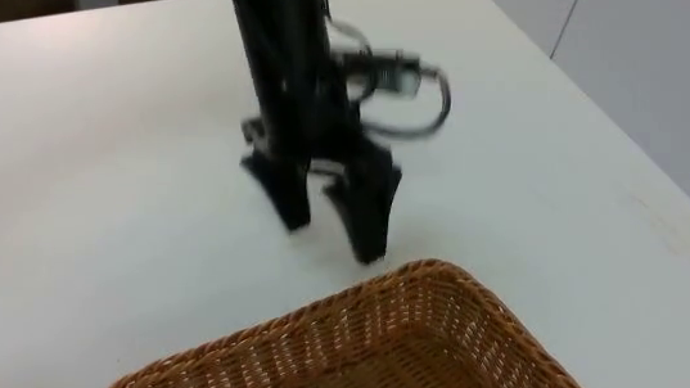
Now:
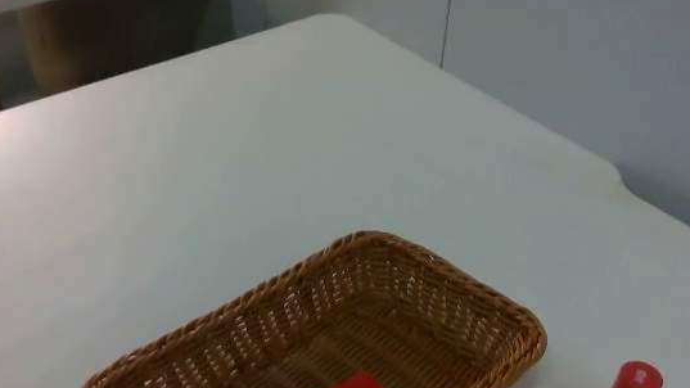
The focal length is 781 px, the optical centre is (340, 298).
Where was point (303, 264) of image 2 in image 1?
[364, 287]
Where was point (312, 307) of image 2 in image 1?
[363, 333]
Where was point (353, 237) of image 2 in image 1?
[422, 264]
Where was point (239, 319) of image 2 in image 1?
[285, 337]
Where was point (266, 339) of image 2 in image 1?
[307, 361]
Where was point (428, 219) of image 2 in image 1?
[502, 244]
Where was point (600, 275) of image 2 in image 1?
[671, 353]
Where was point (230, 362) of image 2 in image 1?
[265, 380]
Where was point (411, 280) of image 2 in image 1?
[472, 326]
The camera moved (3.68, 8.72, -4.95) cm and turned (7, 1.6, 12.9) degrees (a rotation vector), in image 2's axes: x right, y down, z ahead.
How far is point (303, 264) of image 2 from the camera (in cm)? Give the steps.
Same point in image 1: (364, 287)
Lens distortion: small
With the camera's turn undone = (364, 287) rotated by (-7, -1.6, -12.9) degrees = (350, 379)
Parallax in y = 379 − 264 = 115 px
Pixels from centre = 379 − 298 = 81 px
Depth = (focal length × move down − pixels from centre × move ahead) ÷ parallax = (781 × 8.72 − 81 × (-4.95)) ÷ 115 = (6810.32 − (-400.95)) ÷ 115 = 7211.27 ÷ 115 = 62.7 cm
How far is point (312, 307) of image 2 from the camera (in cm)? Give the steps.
Same point in image 1: (363, 333)
Lens distortion: small
With the camera's turn undone = (363, 333) rotated by (-7, -1.6, -12.9) degrees = (360, 425)
Parallax in y = 425 − 307 = 118 px
Pixels from centre = 425 − 298 = 127 px
Depth = (focal length × move down − pixels from centre × move ahead) ÷ parallax = (781 × 8.72 − 127 × (-4.95)) ÷ 118 = (6810.32 − (-628.65)) ÷ 118 = 7438.97 ÷ 118 = 63.0 cm
